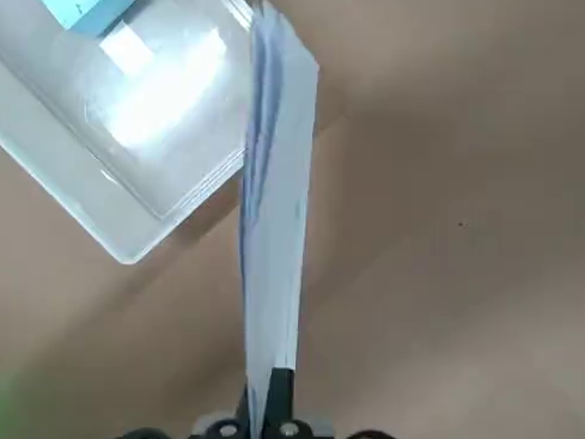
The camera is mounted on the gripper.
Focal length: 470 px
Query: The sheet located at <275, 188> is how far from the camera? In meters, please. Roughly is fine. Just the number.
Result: 0.16
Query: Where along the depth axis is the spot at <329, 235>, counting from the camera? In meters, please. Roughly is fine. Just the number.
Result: 0.52
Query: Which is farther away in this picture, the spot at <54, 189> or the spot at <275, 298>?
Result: spot at <54, 189>
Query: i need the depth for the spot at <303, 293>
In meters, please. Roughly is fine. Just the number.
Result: 0.54
